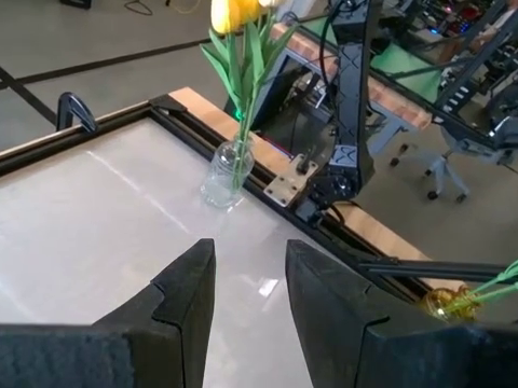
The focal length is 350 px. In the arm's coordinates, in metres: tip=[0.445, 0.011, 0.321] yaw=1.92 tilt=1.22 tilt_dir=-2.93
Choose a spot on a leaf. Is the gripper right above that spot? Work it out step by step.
Leaf: pixel (212, 55)
Spot straight below the gripper: below the picture
Offset right in the picture ≈ 0.004 m
Offset up in the picture ≈ 0.402 m
Picture right, in the arm's axes = (cos(yaw), sin(yaw)) = (cos(1.92), sin(1.92)) = (-0.342, 0.940)
Picture up, in the arm's axes = (-sin(yaw), cos(yaw)) = (-0.940, -0.342)
Move = offset right × picture right + offset up × picture up = 0.004 × (-0.342, 0.940) + 0.402 × (-0.940, -0.342) = (-0.379, -0.134) m
Target = tip + move = (0.445, 0.011) + (-0.379, -0.134) = (0.066, -0.123) m
Distance to move = √((-0.379)² + (-0.134)²) = 0.402 m
Lined up (within 0.02 m)? 0.402 ≥ 0.02, so no
